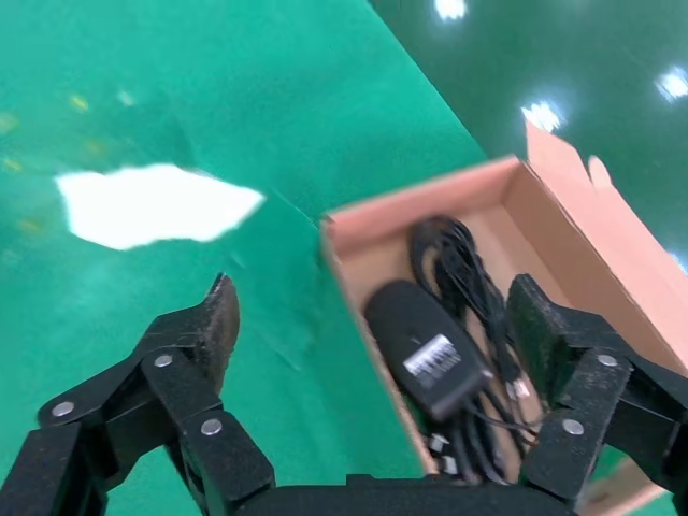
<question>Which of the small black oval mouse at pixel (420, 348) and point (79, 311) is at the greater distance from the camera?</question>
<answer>Point (79, 311) is deeper.</answer>
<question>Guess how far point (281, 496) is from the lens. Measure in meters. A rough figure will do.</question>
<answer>0.07 meters, roughly.</answer>
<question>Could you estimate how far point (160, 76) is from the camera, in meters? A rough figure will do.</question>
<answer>Looks like 0.45 meters.</answer>
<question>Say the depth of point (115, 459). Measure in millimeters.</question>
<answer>I'd estimate 97 millimeters.</answer>
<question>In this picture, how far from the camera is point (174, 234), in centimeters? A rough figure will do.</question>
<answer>37 centimeters from the camera.</answer>
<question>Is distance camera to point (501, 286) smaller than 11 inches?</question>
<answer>no</answer>
